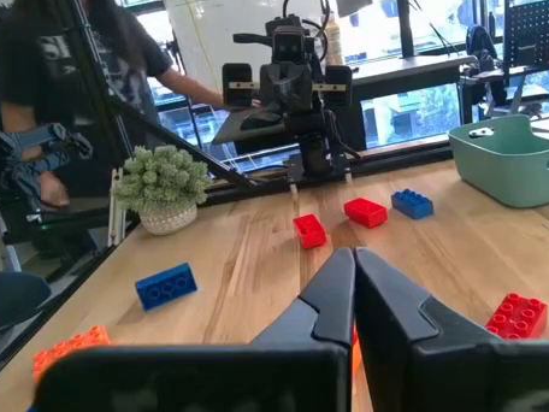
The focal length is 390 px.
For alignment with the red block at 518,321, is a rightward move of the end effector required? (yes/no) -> Yes.
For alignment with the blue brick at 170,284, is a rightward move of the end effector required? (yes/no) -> No.
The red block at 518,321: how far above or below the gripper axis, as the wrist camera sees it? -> Down 143 millimetres.
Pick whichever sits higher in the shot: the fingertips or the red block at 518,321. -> The fingertips.
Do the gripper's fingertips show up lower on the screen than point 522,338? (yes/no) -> No.
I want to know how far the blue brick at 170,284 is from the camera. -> 460 millimetres.
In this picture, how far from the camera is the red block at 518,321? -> 305 millimetres.
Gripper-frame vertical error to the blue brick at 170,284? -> Down 203 millimetres.
